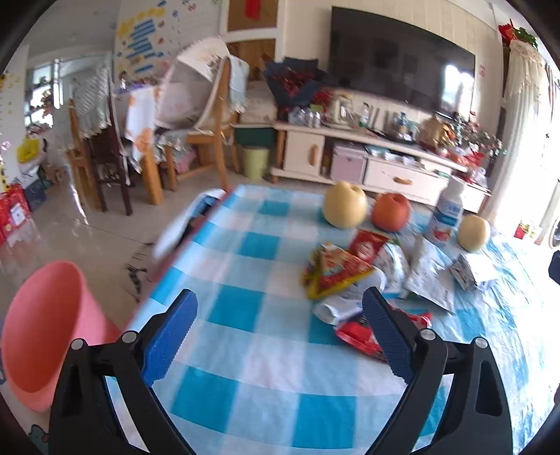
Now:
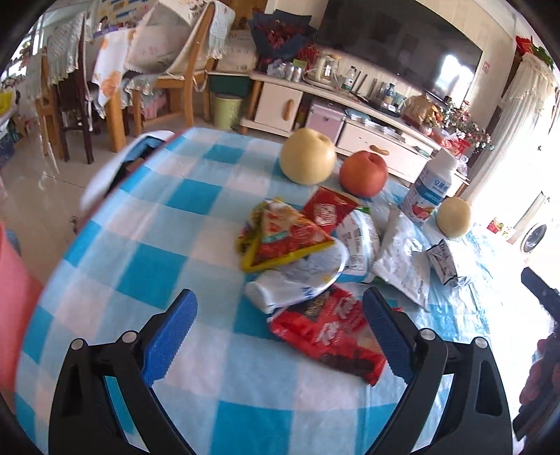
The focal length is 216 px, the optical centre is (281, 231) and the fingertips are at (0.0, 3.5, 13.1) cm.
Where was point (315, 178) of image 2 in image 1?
[353, 222]
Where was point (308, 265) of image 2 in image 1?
[357, 289]
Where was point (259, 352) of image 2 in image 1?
[328, 355]
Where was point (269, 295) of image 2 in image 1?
[335, 310]
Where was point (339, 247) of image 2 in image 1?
[378, 273]
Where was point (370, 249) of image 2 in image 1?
[402, 271]
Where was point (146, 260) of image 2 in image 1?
[231, 297]
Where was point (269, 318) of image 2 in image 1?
[335, 328]
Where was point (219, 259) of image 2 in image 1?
[290, 292]
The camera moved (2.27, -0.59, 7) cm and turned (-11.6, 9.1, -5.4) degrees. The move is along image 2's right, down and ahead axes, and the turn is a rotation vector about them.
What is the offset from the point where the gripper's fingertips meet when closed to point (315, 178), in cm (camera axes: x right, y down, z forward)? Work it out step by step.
Match in image 1: (353, 222)
Lens distortion: small
Corrected for the turn = (353, 222) rotated by (11.6, -9.1, 5.4) degrees = (320, 184)
Parallax in y = 184 - 178 = 6 px, too small to triangulate
Depth by eye ~ 29.2 cm
Right of the camera ~ 4.7 cm
Down from the camera ~ -7.4 cm
Offset = (right, down, depth) - fingertips = (4.7, -7.4, 29.2) - (0.0, 3.5, 13.1) = (4.7, -10.9, 16.1) cm
Between the fingers? no
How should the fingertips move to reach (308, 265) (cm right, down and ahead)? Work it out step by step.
Match in image 1: (357, 289)
Lens distortion: too large to triangulate
Depth by eye ~ 18.6 cm
Right of the camera = (x - centre x) * depth / focal length = (308 - 281) * 18.6 / 216 = 2.3 cm
Down from the camera = (y - centre y) * depth / focal length = (265 - 231) * 18.6 / 216 = 2.9 cm
Offset = (right, down, depth) - fingertips = (2.3, 2.9, 18.6) - (0.0, 3.5, 13.1) = (2.3, -0.6, 5.5) cm
Between the fingers? no
